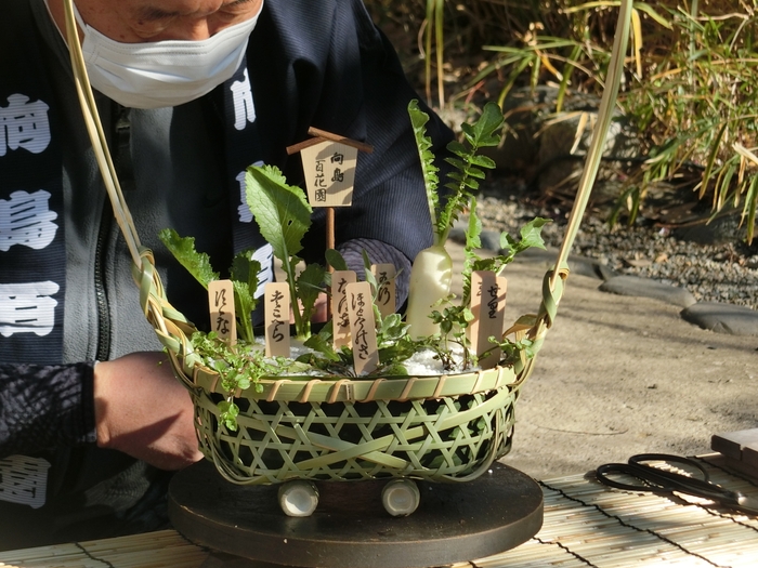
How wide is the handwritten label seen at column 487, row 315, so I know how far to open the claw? 0.8 inches
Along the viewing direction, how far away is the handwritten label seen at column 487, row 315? 40.0 inches
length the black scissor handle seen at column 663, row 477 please 4.4 inches
